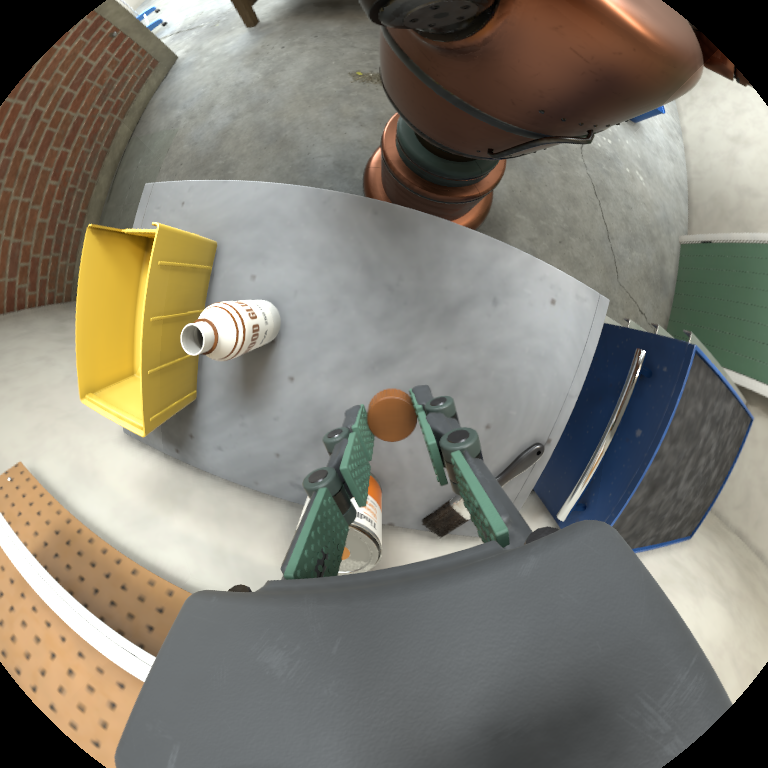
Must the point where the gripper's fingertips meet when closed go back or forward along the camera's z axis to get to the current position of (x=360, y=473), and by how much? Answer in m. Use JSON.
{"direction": "back", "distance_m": 0.039}

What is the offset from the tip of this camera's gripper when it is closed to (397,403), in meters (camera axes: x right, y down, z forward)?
(0.003, -0.013, 0.006)

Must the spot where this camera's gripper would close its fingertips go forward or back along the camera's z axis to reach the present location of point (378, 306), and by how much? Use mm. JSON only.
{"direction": "forward", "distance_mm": 162}

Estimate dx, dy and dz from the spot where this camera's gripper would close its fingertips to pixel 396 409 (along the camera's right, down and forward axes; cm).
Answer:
(0.3, -0.9, 0.7)

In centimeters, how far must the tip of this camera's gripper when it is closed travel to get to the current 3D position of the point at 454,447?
6.9

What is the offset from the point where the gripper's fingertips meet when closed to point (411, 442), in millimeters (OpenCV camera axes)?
(32, 55, 214)

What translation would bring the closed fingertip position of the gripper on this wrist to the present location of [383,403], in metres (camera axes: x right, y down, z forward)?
(-0.005, -0.013, 0.006)

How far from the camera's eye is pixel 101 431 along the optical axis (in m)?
0.357

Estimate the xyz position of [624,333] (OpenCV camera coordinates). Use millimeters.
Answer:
(516, -108, 454)

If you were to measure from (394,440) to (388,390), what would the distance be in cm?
3.3

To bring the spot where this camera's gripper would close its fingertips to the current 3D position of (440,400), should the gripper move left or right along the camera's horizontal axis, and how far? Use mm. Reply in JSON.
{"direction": "right", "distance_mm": 24}

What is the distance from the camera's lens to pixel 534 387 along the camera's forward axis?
0.361 metres

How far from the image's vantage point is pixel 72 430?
1.017 ft

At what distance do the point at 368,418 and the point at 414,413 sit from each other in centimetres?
2.9

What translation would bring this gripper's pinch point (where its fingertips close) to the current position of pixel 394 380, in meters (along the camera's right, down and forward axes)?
(0.008, -0.030, 0.188)

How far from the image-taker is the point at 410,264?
31.6 cm

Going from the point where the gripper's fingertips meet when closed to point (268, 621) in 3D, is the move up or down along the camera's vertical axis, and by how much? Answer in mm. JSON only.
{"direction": "down", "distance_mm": 17}

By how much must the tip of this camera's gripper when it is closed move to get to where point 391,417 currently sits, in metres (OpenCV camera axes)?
(0.000, -0.004, 0.008)

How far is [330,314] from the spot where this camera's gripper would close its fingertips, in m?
0.208

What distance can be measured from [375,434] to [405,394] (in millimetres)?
32
